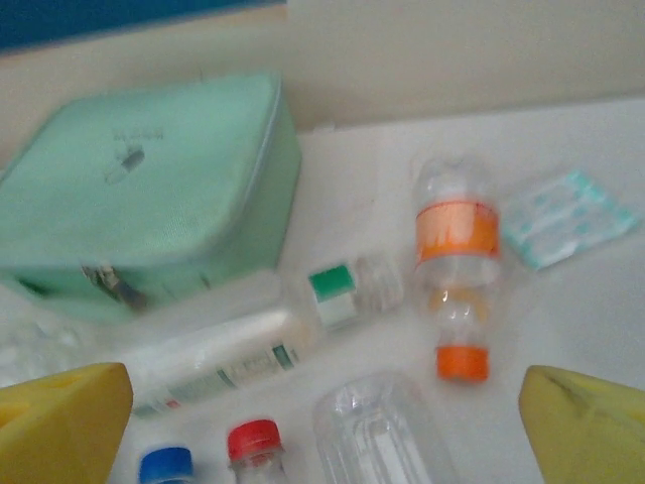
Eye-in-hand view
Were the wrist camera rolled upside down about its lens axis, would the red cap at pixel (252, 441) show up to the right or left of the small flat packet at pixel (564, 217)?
right

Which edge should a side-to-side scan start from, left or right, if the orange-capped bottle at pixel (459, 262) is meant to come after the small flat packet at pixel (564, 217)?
right

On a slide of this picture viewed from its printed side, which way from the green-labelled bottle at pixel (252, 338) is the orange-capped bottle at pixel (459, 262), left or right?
right

